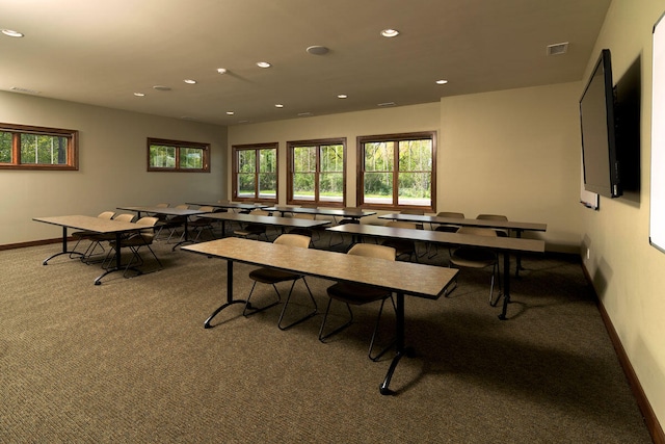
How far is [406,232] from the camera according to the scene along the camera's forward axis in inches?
176

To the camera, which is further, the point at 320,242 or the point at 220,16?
the point at 320,242

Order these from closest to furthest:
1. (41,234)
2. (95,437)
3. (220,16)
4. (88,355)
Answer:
(95,437)
(88,355)
(220,16)
(41,234)

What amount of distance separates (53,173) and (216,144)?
4.23 meters

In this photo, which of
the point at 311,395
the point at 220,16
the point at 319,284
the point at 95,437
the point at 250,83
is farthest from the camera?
the point at 250,83

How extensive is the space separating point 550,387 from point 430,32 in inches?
141

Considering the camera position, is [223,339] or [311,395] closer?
[311,395]

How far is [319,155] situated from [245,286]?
5.60 meters

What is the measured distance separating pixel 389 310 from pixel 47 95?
7.71m

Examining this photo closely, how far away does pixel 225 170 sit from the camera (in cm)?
1110

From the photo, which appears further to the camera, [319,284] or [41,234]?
[41,234]

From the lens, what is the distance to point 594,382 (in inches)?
96.5

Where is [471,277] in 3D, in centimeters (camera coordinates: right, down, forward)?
(195, 77, 511)

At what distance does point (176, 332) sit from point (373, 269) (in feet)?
6.12

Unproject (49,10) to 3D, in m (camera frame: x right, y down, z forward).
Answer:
(-2.76, -2.05, 3.54)

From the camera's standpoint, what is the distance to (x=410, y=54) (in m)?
4.71

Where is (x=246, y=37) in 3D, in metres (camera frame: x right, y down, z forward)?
(-0.98, -2.10, 4.15)

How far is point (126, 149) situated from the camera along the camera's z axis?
8539 millimetres

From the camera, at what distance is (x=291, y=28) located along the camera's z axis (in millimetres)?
3900

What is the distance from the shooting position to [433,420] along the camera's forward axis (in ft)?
6.75

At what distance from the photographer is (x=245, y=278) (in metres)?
4.97

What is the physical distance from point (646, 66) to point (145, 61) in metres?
5.45

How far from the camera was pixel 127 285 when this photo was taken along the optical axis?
459 centimetres
